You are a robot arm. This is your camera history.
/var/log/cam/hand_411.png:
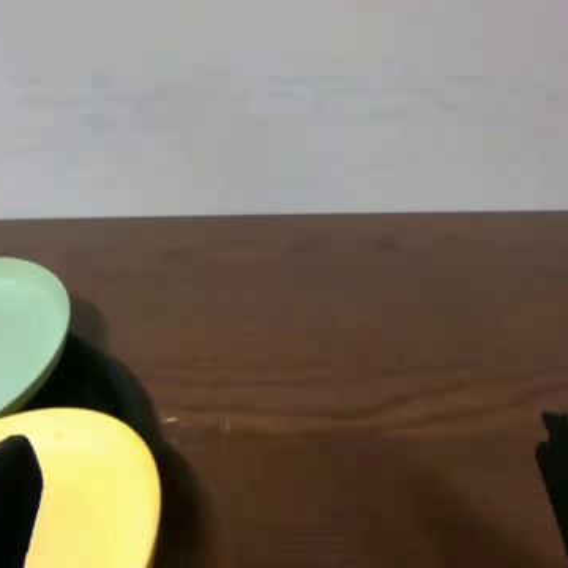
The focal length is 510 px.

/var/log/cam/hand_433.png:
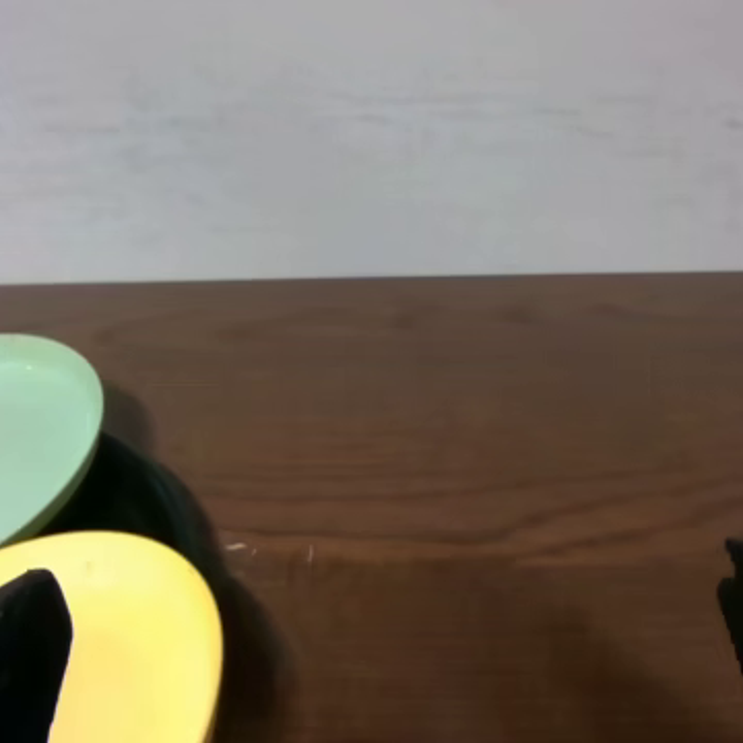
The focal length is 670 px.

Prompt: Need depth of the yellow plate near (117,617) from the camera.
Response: 26.5 centimetres

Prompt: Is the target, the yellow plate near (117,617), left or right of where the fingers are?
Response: left

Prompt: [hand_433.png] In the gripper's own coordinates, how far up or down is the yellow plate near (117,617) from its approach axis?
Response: 12.9 centimetres down

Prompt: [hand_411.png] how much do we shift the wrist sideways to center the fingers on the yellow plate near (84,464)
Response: 10.1 centimetres left

